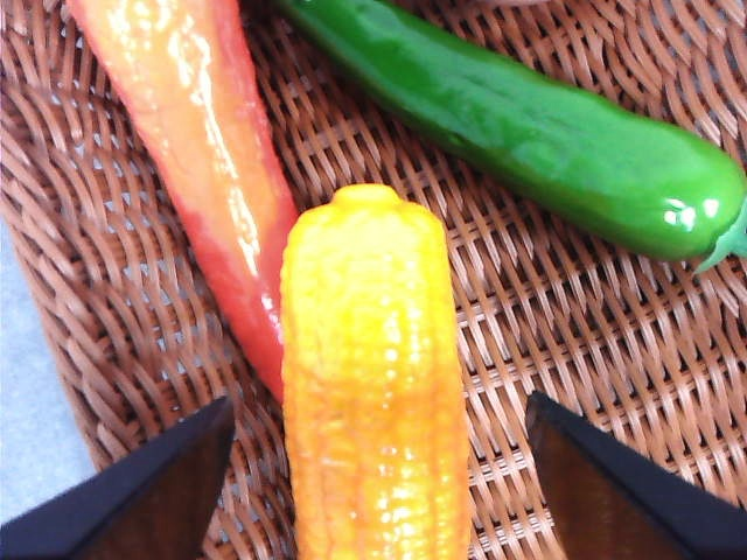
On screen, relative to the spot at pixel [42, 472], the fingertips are higher.
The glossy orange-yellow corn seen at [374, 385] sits 0.6 centimetres from the gripper's fingertips.
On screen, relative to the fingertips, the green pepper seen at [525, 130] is higher.
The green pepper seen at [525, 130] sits 8.0 centimetres from the gripper's fingertips.
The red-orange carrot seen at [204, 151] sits 8.1 centimetres from the gripper's fingertips.
